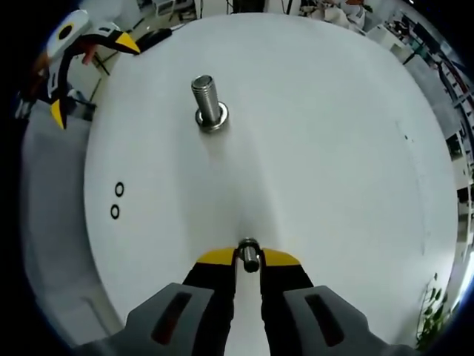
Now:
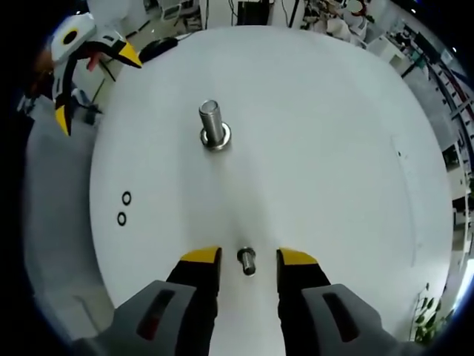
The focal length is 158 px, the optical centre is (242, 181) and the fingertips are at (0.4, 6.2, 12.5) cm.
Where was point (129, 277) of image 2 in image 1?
[127, 275]
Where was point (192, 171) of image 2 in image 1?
[188, 155]
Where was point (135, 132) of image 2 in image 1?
[130, 121]
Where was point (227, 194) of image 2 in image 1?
[225, 179]
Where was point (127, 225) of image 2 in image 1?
[121, 218]
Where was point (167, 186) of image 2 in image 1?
[161, 174]
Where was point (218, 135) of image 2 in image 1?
[214, 114]
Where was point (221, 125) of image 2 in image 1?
[217, 103]
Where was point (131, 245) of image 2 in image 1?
[126, 240]
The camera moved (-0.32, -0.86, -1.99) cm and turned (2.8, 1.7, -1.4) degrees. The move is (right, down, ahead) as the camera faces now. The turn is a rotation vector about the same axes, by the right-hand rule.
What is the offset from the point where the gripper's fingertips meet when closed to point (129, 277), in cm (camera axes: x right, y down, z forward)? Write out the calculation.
Same point in image 1: (127, 275)
Lens distortion: too large to triangulate
Depth by eye ≈ 14.3 cm
Right of the camera ≈ -15.4 cm
Down from the camera ≈ 13.1 cm
From the fingertips = (right, down, depth) − fingertips = (-15.4, 13.1, 14.3) − (0.4, 6.2, 12.5) = (-15.8, 6.9, 1.8) cm
If I closed now, would that point be between the fingertips? no
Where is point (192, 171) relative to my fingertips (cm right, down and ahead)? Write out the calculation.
Same point in image 1: (188, 155)
Lens distortion: small
Corrected for the turn = (188, 155) rotated by (-2.8, -1.7, 1.4) degrees = (184, 161)
Parallax in y = 161 − 171 = -10 px
Pixels from centre = 161 − 181 = -20 px
Depth = (focal length × move down − pixels from centre × move ahead) ÷ parallax = (158 × (-0.86) − (-20) × (-1.99)) ÷ (-10) = (-135.88 − 39.8) ÷ (-10) = -175.68 ÷ (-10) = 17.6 cm
Right of the camera = (x − centre x) × depth ÷ focal length = (192 − 242) × 17.6 ÷ 158 = -5.6 cm
Down from the camera = (y − centre y) × depth ÷ focal length = (171 − 181) × 17.6 ÷ 158 = -1.1 cm
From the fingertips = (right, down, depth) − fingertips = (-5.6, -1.1, 17.6) − (0.4, 6.2, 12.5) = (-6.0, -7.3, 5.1) cm
If I closed now, would that point be between the fingertips? no
